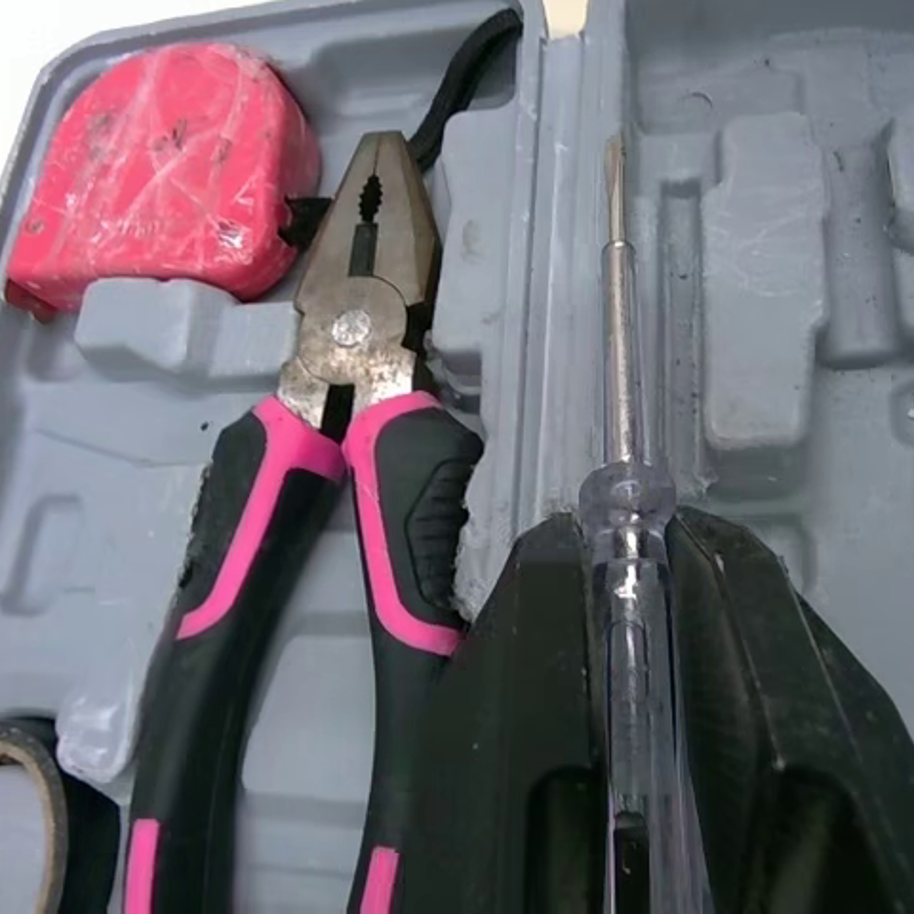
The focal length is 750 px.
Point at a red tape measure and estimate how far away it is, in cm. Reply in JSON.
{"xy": [166, 160], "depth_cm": 15.3}
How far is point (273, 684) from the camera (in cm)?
12.1
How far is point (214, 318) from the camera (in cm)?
14.6
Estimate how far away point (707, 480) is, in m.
0.114
